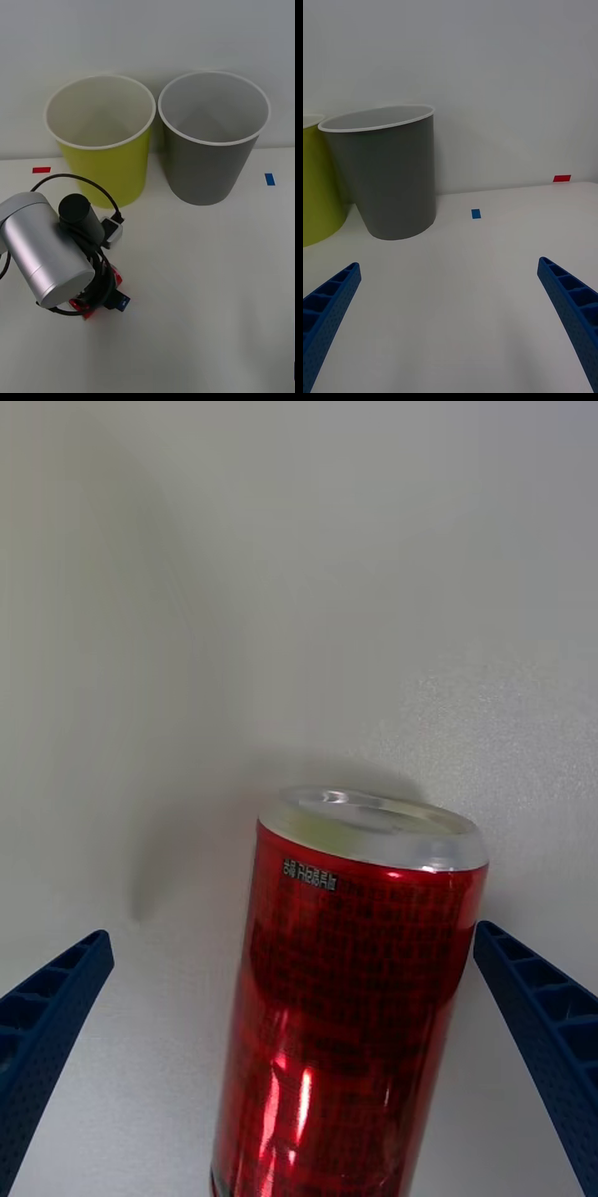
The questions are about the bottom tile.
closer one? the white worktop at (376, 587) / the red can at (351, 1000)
the red can
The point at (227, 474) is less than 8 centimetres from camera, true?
no
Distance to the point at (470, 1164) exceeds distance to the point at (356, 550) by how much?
2.6 centimetres
